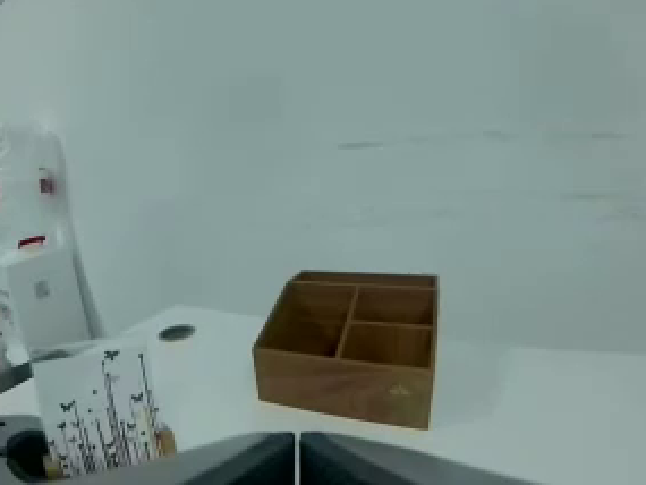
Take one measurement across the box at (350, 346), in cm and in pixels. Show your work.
Real size ≈ 19.6 cm
Edge pixels: (257, 341), (433, 352)
Size in pixels = sqrt((433 - 257)^2 + (352 - 341)^2) = 176 px
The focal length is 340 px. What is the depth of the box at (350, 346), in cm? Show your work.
Depth = focal length * real size / size in pixels = 340 * 19.6 / 176 = 37.9 cm
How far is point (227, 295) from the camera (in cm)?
89.9
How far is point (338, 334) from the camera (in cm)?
44.4
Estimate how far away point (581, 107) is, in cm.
44.6
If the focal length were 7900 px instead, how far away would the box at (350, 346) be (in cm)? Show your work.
Depth = focal length * real size / size in pixels = 7900 * 19.6 / 176 = 879.8 cm
